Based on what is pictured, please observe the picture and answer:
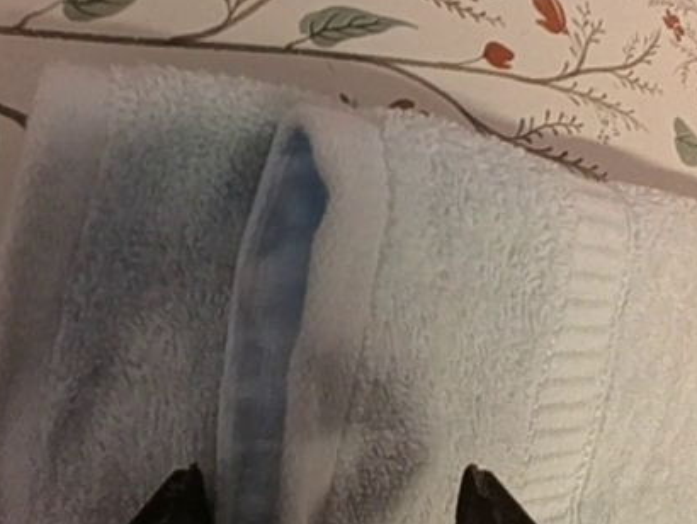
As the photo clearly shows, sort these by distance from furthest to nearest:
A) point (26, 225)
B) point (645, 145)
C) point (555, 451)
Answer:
point (645, 145), point (555, 451), point (26, 225)

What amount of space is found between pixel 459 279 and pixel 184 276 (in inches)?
1.99

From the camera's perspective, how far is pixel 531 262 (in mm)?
114

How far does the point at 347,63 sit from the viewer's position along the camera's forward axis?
0.129 meters

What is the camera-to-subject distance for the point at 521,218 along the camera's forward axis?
0.367ft

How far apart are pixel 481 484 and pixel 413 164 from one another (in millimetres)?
57

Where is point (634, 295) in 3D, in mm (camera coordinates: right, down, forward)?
(68, 9, 127)

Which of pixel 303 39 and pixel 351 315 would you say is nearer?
pixel 351 315

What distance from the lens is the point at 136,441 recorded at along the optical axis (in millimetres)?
94

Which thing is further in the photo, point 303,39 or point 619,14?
point 619,14

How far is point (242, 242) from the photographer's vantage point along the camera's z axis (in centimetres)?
10.1

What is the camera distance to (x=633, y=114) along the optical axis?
175 mm

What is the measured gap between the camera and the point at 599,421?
0.411ft

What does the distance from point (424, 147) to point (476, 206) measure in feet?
0.050

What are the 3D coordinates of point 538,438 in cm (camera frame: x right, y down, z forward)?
(4.1, 3.9, 11.8)

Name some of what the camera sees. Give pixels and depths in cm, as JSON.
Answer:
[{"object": "raised fold ridge", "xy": [347, 233], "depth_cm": 9.9}, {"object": "towel", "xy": [507, 317], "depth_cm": 11.3}]

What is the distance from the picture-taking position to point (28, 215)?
0.090m

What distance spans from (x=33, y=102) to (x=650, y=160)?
181 mm
